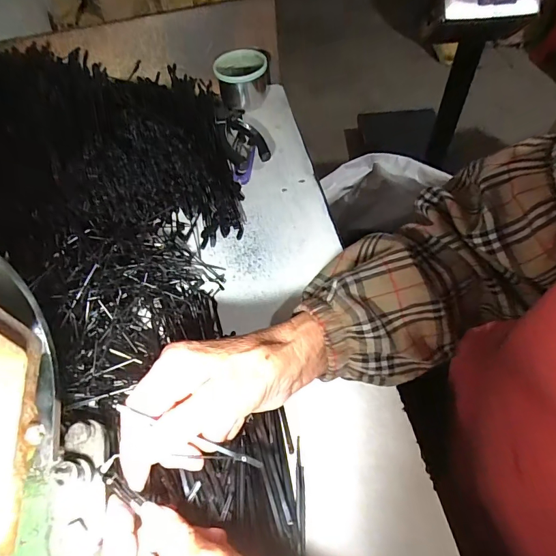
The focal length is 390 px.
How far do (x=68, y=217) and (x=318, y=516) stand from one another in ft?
1.04

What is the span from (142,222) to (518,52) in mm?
2459

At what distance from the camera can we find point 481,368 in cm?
34.2

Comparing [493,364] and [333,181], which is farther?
[333,181]

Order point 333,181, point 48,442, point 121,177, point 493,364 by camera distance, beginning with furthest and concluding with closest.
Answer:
1. point 333,181
2. point 121,177
3. point 493,364
4. point 48,442

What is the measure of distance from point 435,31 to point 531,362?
0.91 m

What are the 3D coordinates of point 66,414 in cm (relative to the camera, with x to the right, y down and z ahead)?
(-16.9, 10.9, 31.2)

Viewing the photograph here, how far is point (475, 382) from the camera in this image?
0.35 metres

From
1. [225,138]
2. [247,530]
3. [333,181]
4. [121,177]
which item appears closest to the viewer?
[247,530]

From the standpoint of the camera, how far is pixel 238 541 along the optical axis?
0.841 feet

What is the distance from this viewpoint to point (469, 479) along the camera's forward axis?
0.38 metres

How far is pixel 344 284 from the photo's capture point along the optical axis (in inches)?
10.62

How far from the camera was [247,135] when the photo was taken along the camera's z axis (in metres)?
0.49

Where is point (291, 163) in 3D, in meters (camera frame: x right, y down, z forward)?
(0.016, -0.138, 0.468)

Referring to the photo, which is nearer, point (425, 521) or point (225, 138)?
point (425, 521)

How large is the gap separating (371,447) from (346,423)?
23 mm

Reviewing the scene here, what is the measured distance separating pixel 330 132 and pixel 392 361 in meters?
1.62

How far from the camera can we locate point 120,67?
0.53 meters

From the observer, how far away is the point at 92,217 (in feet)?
1.19

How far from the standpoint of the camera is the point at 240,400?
0.24m

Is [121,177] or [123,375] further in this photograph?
[121,177]

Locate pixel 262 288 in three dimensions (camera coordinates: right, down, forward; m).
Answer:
(-0.014, 0.009, 0.372)

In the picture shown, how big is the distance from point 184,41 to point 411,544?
582 mm
